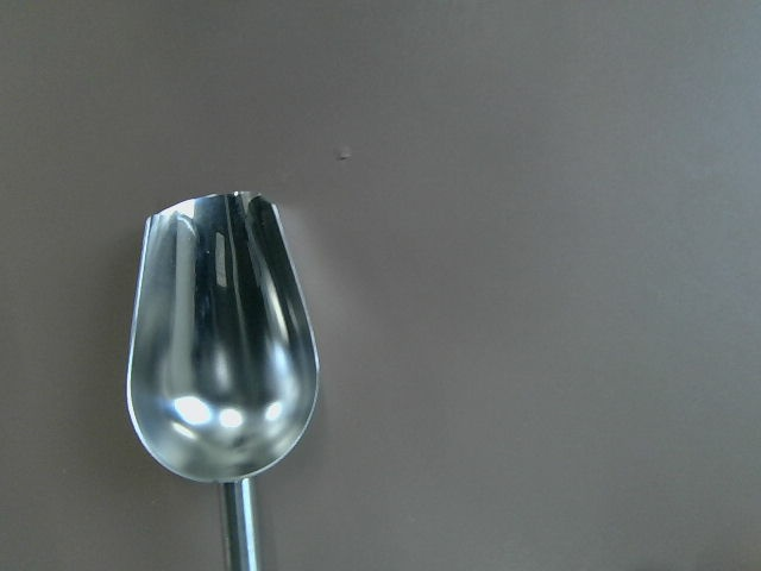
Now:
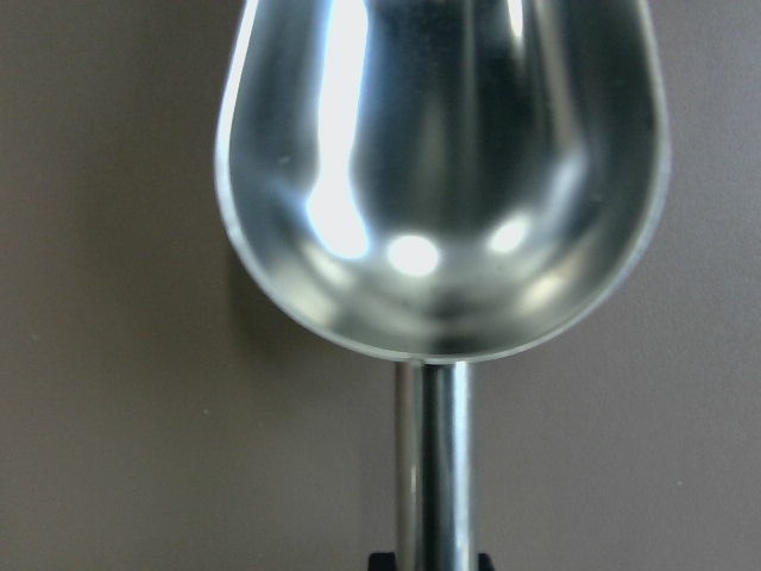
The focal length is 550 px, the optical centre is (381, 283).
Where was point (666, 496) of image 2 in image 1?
[403, 530]
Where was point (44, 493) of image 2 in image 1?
[75, 555]
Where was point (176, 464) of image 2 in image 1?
[139, 534]
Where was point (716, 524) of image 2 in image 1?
[435, 544]
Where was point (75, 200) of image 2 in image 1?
[75, 403]
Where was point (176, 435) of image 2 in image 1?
[137, 519]
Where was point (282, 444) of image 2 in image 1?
[191, 519]
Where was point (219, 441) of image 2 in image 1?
[159, 520]
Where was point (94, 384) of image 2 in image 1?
[94, 495]
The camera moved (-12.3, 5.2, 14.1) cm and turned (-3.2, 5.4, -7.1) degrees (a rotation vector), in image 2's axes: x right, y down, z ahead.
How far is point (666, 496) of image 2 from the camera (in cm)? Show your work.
Match in image 1: (403, 530)
Lens distortion: small
With the camera's turn undone = (403, 530) rotated by (3.2, -5.4, 7.1) degrees = (323, 492)
Disparity in x = 323 - 666 = -343 px
Pixels from centre = 323 - 381 = -58 px
Depth = (focal length × move right - pixels from centre × move ahead) / disparity = (550 × (-12.3) - (-58) × 14.1) / (-343) = (-6765 - (-817.8)) / (-343) = -5947.2 / (-343) = 17.3 cm
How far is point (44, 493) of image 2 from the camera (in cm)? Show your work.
Match in image 1: (75, 555)
Lens distortion: small
With the camera's turn undone = (75, 555) rotated by (3.2, -5.4, 7.1) degrees = (-19, 489)
Disparity in x = -19 - 44 = -63 px
Pixels from centre = -19 - 381 = -400 px
Depth = (focal length × move right - pixels from centre × move ahead) / disparity = (550 × (-12.3) - (-400) × 14.1) / (-63) = (-6765 - (-5640)) / (-63) = -1125 / (-63) = 17.9 cm
